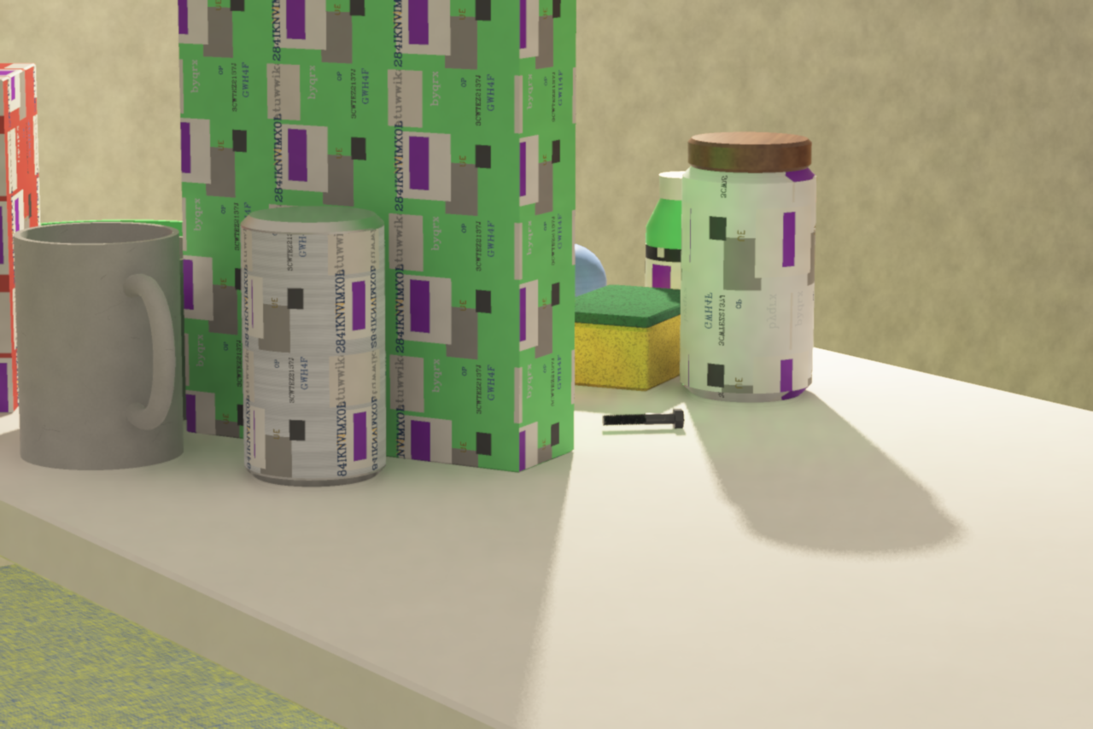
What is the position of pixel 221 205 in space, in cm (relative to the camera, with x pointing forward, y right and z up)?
(139.8, -15.8, 7.8)

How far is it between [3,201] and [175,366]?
15.8cm

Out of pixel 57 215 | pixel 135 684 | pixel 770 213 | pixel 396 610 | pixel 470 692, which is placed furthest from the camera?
pixel 57 215

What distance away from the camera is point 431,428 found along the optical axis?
1.361m

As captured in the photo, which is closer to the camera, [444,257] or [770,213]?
[444,257]

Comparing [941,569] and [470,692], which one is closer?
[470,692]

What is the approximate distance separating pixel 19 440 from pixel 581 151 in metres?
3.755

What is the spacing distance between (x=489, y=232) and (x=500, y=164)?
0.107ft

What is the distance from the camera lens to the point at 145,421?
52.28 inches

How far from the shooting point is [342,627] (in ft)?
3.547

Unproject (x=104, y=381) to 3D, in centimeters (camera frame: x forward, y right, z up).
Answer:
(133.8, -20.6, -0.8)

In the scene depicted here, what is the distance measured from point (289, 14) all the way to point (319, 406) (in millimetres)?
196

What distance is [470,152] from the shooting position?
4.351ft

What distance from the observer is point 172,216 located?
4715mm

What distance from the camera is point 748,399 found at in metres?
1.506

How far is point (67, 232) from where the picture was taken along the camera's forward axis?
139.4cm

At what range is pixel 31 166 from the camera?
5.017 ft
